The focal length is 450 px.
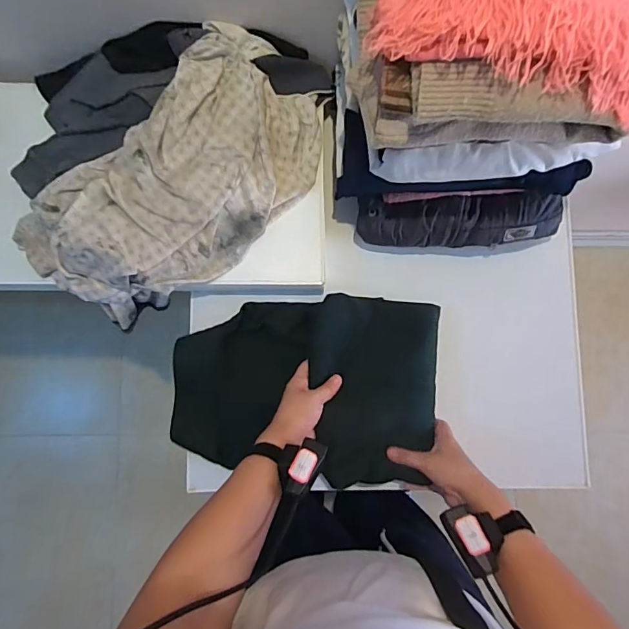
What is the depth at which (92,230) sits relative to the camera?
56.7cm

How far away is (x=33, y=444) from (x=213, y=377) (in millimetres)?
1057

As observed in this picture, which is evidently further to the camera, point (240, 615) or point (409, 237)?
point (409, 237)

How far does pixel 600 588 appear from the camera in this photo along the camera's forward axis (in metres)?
1.356

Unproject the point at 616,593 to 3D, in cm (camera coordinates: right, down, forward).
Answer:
(90.8, 84.3, 133.8)

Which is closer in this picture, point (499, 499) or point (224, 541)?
point (224, 541)

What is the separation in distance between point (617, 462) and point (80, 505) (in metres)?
1.678

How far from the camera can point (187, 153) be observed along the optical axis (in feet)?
2.011

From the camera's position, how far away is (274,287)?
2.226ft

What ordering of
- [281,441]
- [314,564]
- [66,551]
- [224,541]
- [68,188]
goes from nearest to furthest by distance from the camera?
[224,541], [314,564], [281,441], [68,188], [66,551]

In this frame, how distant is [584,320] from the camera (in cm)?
141.9

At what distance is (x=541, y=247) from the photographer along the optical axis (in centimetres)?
73.0

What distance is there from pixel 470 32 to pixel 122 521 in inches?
57.38

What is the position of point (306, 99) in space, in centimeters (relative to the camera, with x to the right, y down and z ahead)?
(-1.3, -30.9, 66.4)

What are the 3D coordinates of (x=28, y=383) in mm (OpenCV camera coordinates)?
(-896, 216, 1355)

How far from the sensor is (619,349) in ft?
4.651

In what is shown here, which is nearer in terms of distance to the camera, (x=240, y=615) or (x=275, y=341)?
(x=240, y=615)

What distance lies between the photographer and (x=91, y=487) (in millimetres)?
1353

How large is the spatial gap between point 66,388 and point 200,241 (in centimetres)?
101.2

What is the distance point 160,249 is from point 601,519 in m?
1.534

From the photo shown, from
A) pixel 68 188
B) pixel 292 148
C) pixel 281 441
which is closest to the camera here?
pixel 281 441

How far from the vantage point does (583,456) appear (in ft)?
2.211

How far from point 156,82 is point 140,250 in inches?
8.96
